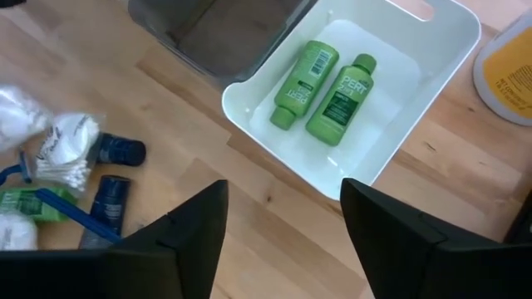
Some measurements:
With 9.1 cm more along my pointing direction, would I still be short of the white tray at [454, 37]?
A: Yes B: No
A: Yes
How far laterally do the gripper fingers have to travel to be aligned with the white tray at [454, 37]?
A: right 16 cm B: left 16 cm
A: right 16 cm
Q: Based on the wrist camera image, which vertical direction must the end effector shift to point directly at the white tray at [454, 37]?
A: down B: up
B: up
